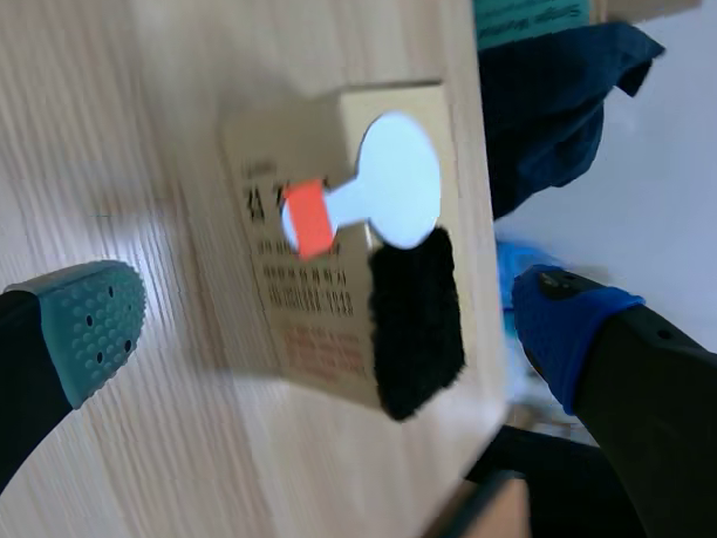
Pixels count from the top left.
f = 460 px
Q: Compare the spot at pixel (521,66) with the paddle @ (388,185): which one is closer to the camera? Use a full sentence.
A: Between the spot at pixel (521,66) and the paddle @ (388,185), the lens is nearest to the paddle @ (388,185).
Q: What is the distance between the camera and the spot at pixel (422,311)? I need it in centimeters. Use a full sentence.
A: Seen from the camera, the spot at pixel (422,311) lies at a depth of 25.7 centimeters.
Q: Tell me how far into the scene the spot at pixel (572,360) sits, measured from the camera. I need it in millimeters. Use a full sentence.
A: Measured from the camera, the spot at pixel (572,360) is 91 millimeters away.
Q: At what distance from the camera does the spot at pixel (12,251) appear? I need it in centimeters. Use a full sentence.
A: The distance from the camera to the spot at pixel (12,251) is 21.2 centimeters.
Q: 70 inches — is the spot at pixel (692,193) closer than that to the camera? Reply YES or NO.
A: YES
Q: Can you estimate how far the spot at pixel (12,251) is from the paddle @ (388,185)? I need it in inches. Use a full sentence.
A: In the real scene, the paddle @ (388,185) and the spot at pixel (12,251) are separated by 7.1 inches, point to point.
